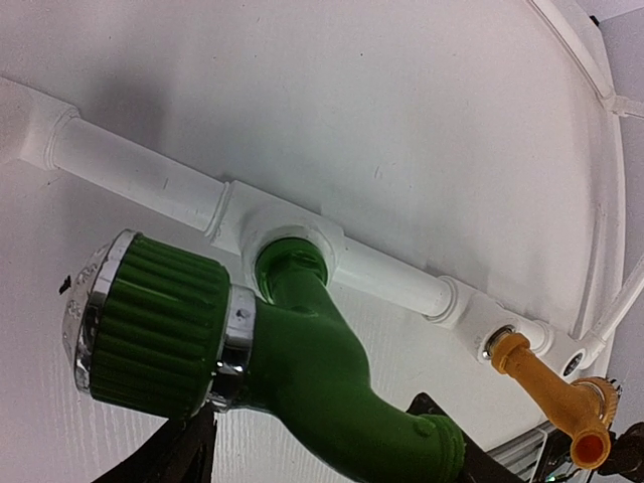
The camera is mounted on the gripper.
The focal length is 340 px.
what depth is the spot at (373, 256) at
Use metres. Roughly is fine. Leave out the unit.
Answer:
0.20
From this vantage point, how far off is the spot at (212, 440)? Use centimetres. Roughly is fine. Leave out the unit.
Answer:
9
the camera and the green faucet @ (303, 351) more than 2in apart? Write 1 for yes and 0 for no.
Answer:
1
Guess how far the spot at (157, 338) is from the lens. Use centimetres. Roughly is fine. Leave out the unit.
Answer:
7
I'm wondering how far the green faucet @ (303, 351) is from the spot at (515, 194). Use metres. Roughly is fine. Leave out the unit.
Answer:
0.28
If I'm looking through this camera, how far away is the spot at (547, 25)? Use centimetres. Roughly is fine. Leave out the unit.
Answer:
33
